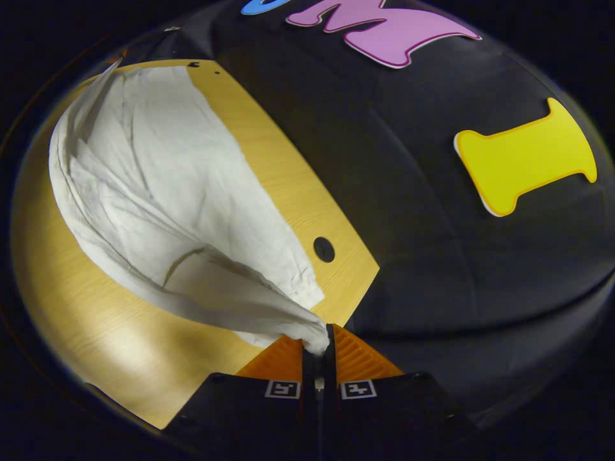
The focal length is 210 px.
Identify the one closer to the camera: the surface at [434, 256] or the surface at [143, 175].
The surface at [143, 175].

camera to the surface at [175, 149] distance pls
Roughly is fine.
267 millimeters.

Can you tell how far the surface at [478, 202] is from the camera? Roughly is fine.
264 millimeters.

Compute the norm of the vector from the surface at [175, 149] to the surface at [434, 256]. Roughly is fine.
560 millimeters.

Which is nearer in depth, the surface at [423, 134] or the surface at [202, 105]?
The surface at [423, 134].

Estimate the distance between the camera and the surface at [385, 371]. Roughly is fine.
65 millimeters.

